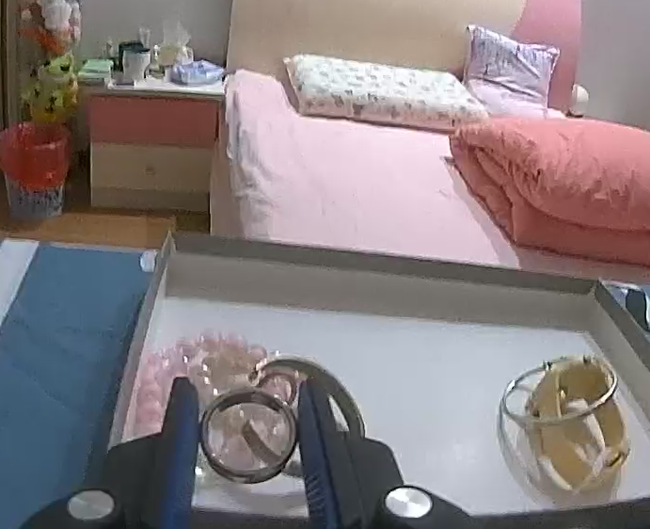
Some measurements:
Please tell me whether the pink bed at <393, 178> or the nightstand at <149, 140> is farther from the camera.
The nightstand.
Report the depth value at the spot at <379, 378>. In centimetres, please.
Approximately 33 cm.
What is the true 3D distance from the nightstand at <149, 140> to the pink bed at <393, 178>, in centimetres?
Approximately 89 cm.
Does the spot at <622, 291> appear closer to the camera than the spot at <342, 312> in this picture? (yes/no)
No.
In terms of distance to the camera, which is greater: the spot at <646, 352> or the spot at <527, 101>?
The spot at <527, 101>.
